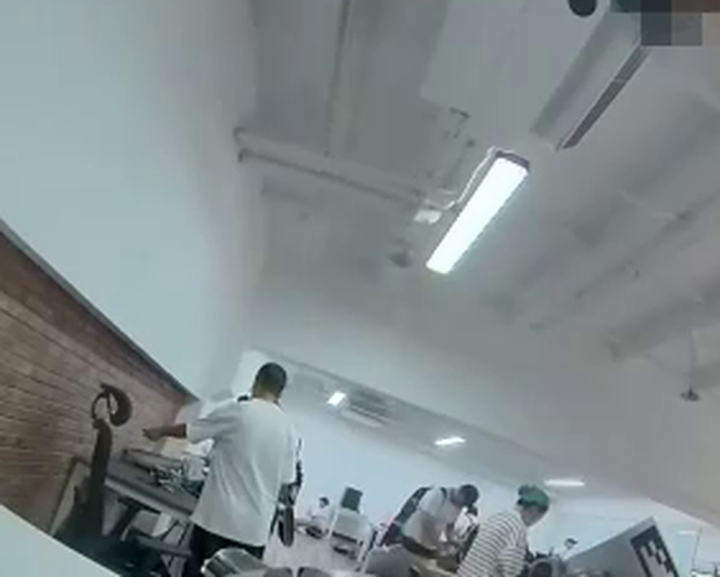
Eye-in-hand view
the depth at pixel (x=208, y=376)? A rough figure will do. Somewhere near 3.12 meters.
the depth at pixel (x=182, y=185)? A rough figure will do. Somewhere near 1.81 meters.
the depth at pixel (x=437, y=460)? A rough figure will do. Somewhere near 5.09 meters.
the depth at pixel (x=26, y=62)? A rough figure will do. Somewhere near 0.74 meters.
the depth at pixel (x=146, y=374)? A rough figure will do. Somewhere near 2.18 meters.
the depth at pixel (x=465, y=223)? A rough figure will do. Somewhere near 2.50 meters.
